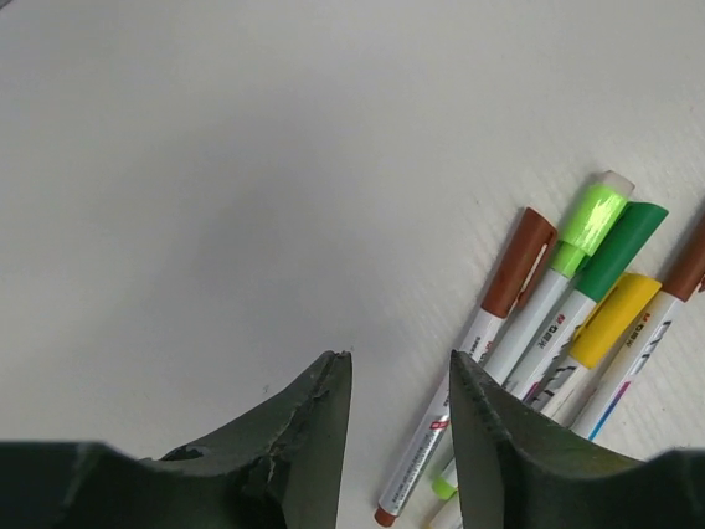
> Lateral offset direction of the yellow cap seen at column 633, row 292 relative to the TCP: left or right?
right
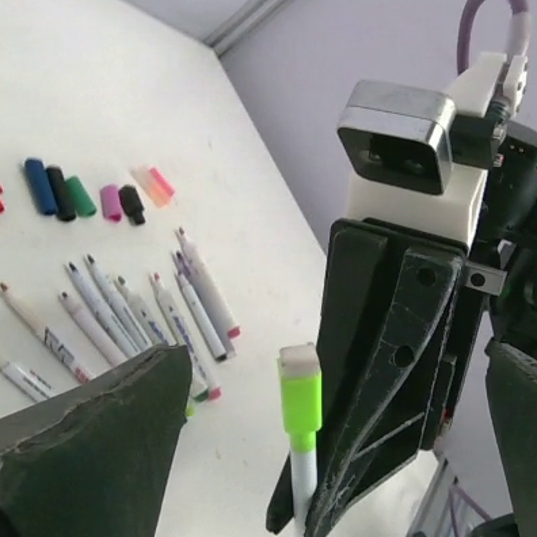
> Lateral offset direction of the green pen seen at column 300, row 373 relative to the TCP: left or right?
left
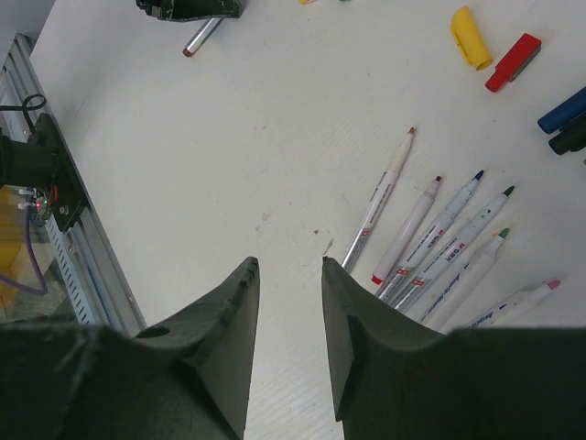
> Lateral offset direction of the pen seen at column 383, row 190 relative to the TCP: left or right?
right
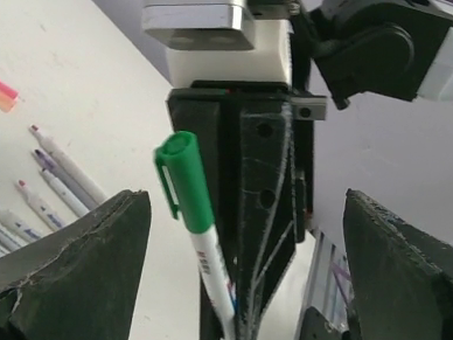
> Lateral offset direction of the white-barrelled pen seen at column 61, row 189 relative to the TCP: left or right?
left
